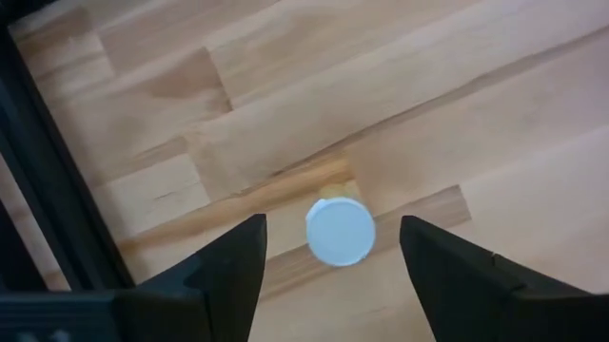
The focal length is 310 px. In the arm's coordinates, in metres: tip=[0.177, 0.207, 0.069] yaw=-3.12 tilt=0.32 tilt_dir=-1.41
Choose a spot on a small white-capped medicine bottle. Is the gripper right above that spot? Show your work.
Small white-capped medicine bottle: pixel (340, 231)
Where the gripper would land: (334, 223)
Offset right in the image ~ 0.003 m
Offset up in the image ~ -0.003 m
Image right, in the arm's axes = (cos(yaw), sin(yaw)) = (cos(-3.12), sin(-3.12)) = (-1.000, -0.022)
Image up, in the arm's axes = (-sin(yaw), cos(yaw)) = (0.022, -1.000)
Move = offset right * image right + offset up * image up = 0.003 * (-1.000, -0.022) + (-0.003) * (0.022, -1.000) = (-0.003, 0.003) m
Target = tip + move = (0.177, 0.207) + (-0.003, 0.003) = (0.174, 0.210) m
Length of the move = sqrt((-0.003)**2 + 0.003**2) = 0.004 m
Lined up (within 0.02 m)? 0.004 < 0.02, so yes
